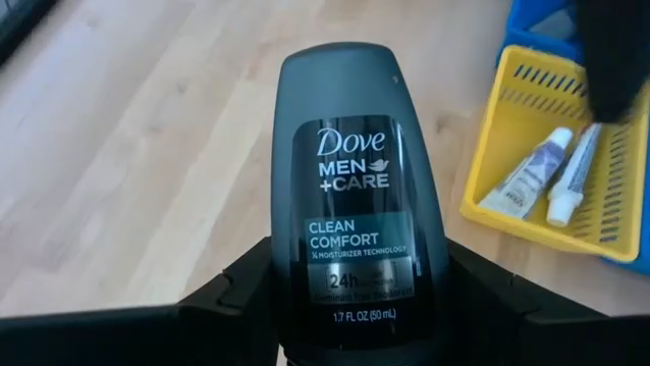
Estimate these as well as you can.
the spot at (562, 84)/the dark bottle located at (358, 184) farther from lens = spot at (562, 84)
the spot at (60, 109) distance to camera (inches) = 13.4
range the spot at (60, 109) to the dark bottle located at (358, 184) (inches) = 15.5
